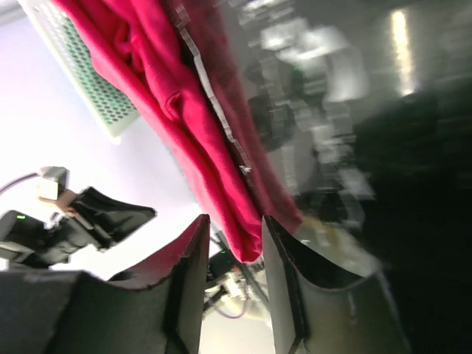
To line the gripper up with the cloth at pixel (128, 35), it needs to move 2.3 in to the left.
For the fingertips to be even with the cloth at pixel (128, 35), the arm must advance 3.2 in.
